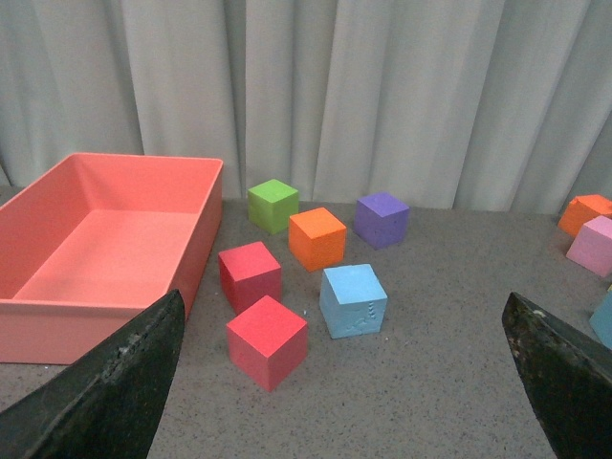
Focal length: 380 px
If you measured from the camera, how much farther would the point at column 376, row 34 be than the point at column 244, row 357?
176 mm
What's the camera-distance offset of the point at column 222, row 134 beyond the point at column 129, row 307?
319 mm
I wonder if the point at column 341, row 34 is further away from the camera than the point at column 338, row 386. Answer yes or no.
yes
